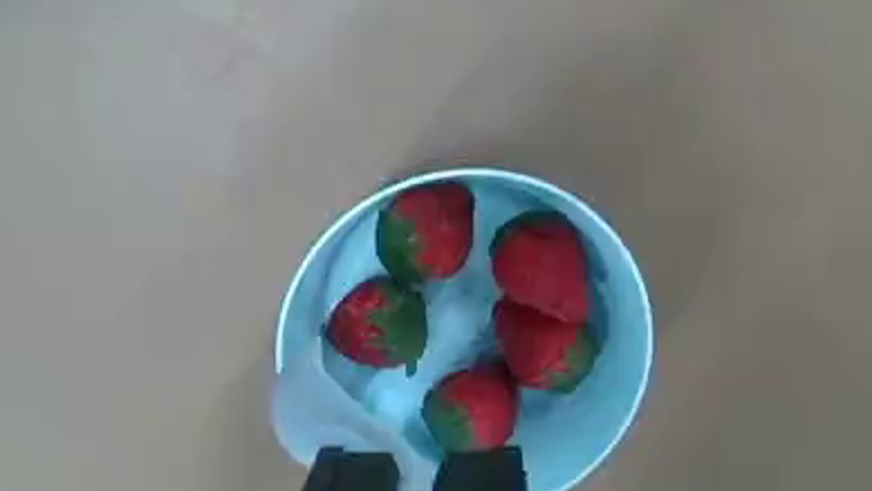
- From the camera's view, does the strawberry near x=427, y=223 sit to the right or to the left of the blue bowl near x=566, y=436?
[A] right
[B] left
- B
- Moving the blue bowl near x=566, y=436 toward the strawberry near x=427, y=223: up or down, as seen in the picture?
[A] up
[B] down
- A
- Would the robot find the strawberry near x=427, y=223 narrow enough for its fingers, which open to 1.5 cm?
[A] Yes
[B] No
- B
